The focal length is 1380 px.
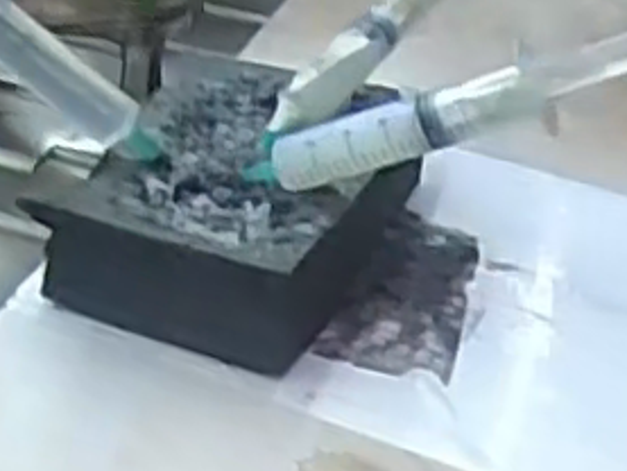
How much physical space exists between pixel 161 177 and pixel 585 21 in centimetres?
30.2

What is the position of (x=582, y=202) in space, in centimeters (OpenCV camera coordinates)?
(9.4, -1.2, 48.6)

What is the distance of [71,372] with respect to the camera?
37.4 centimetres

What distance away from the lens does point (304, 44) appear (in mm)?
601

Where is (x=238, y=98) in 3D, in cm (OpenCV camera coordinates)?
(-2.5, -4.5, 45.4)

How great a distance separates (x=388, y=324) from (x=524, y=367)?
0.040m

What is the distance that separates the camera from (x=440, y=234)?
45.8 centimetres

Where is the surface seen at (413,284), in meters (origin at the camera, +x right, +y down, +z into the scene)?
(0.031, 0.015, 0.428)

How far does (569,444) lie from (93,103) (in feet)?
0.526

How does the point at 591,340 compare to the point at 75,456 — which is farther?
the point at 591,340

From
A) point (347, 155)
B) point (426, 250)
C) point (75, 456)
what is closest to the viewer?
point (75, 456)

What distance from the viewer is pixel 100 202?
383mm

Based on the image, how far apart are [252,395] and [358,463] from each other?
37mm

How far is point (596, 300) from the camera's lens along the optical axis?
17.10 inches

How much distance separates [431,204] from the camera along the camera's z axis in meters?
0.467

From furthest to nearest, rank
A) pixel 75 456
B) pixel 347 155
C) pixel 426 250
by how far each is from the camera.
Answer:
pixel 426 250 → pixel 347 155 → pixel 75 456

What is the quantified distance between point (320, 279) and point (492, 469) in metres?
0.084

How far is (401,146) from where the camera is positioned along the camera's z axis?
38.6 cm

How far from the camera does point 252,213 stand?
1.299 feet

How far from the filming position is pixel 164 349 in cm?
38.4

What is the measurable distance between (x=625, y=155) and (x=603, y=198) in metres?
0.041

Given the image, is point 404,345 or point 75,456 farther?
point 404,345

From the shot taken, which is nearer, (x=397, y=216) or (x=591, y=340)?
(x=591, y=340)
